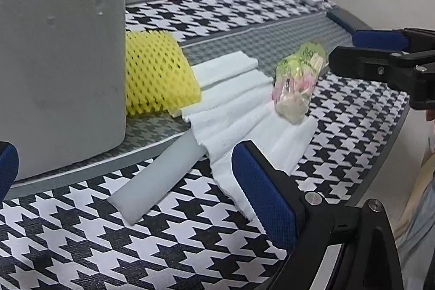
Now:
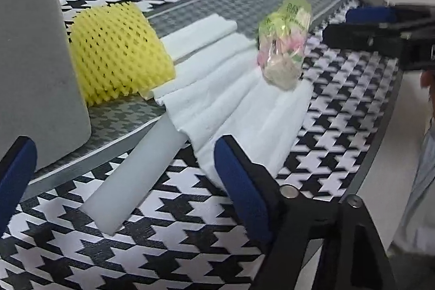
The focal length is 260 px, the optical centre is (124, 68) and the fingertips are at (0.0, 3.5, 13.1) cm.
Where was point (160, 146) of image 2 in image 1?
[181, 156]
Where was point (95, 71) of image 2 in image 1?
[133, 86]
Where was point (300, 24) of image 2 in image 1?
[313, 67]
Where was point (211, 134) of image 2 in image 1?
[227, 150]
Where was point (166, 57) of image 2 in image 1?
[195, 83]
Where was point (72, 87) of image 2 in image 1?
[121, 95]
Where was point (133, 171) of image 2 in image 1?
[157, 173]
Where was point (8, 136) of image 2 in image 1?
[65, 127]
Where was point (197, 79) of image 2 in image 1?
[219, 105]
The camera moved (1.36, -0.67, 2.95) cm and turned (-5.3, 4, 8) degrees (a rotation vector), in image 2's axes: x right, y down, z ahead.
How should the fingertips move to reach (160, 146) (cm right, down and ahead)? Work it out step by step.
Match in image 1: (181, 156)
Lens distortion: too large to triangulate
Depth ≈ 14.4 cm
Right of the camera ≈ 2.1 cm
Down from the camera ≈ 4.5 cm
From the fingertips = (right, down, depth) - fingertips = (2.1, 4.5, 14.4) - (0.0, 3.5, 13.1) = (2.1, 1.0, 1.3) cm
Is that point where the fingertips would close? maybe
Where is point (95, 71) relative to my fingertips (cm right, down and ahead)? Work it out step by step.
Match in image 1: (133, 86)
Lens distortion: small
Without the rotation = (133, 86) rotated by (5.3, -4, -8) degrees = (116, 62)
Shift in x = 116 - 95 = 21 px
Pixels from centre = 116 - 124 = -8 px
Depth = (focal length × move right - pixels from centre × move ahead) / shift = (260 × 1.36 - (-8) × 2.95) / 21 = (353.6 - (-23.6)) / 21 = 377.2 / 21 = 18.0 cm
Right of the camera = (x - centre x) × depth / focal length = (95 - 124) × 18.0 / 260 = -2.0 cm
Down from the camera = (y - centre y) × depth / focal length = (71 - 68) × 18.0 / 260 = 0.2 cm
From the fingertips = (right, down, depth) - fingertips = (-2.0, 0.2, 18.0) - (0.0, 3.5, 13.1) = (-2.0, -3.3, 4.9) cm
Is that point where the fingertips would close? no
